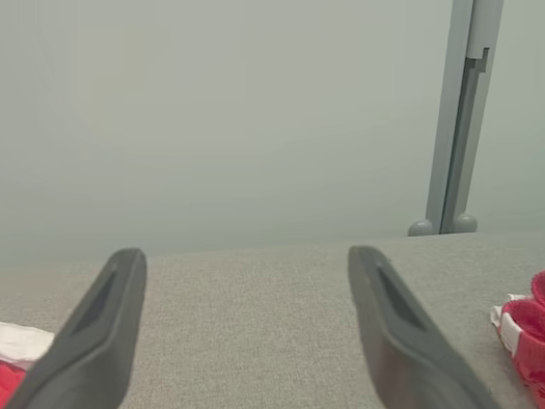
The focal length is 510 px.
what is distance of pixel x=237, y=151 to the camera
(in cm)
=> About 75.5 cm
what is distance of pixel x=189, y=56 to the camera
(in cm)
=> About 69.4 cm
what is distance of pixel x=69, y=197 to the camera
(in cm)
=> About 74.9 cm
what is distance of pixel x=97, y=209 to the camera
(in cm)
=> About 76.3 cm
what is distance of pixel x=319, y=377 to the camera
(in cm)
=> About 33.0 cm
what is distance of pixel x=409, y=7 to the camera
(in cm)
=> About 70.4 cm
